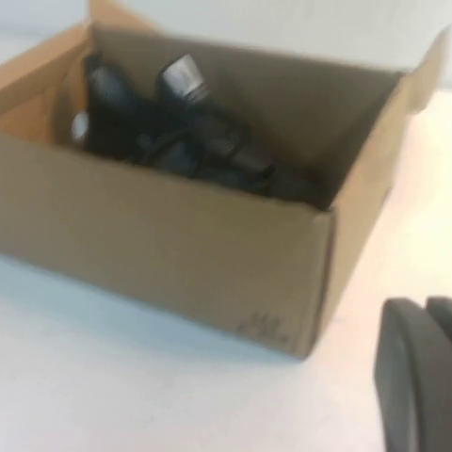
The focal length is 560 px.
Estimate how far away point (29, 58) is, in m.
0.512
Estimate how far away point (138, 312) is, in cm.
43.1
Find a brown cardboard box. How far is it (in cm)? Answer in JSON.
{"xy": [249, 266], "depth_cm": 38.3}
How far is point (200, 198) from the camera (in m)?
0.367
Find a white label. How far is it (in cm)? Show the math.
Position in the image: (184, 77)
Edge pixels: (174, 62), (193, 90)
Size in the image = √((193 − 174)² + (90 − 62)²) = 34 px
True size ≈ 2.9 cm
Depth = focal length × true size / size in the image = 560 × 2.9 / 34 = 47.8 cm
